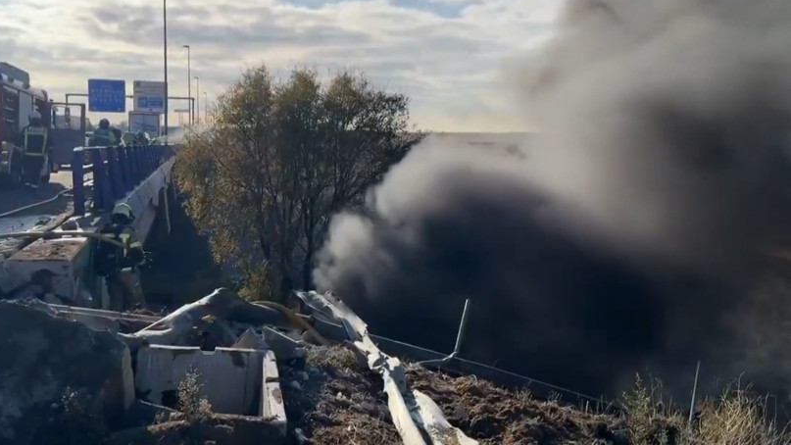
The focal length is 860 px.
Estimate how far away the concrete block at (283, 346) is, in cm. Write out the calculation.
Opposite edges: (261, 332), (305, 355)
Real span: about 36.9 cm
Span in pixels = sqrt((305 - 261)^2 + (355 - 332)^2) = 50 px
Depth = focal length * real span / span in pixels = 860 * 36.9 / 50 = 634.7 cm
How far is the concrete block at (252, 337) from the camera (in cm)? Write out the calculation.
Opposite edges: (232, 344), (268, 347)
Real span: about 26.5 cm
Span in pixels = sqrt((268 - 232)^2 + (347 - 344)^2) = 36 px
Depth = focal length * real span / span in pixels = 860 * 26.5 / 36 = 633.1 cm
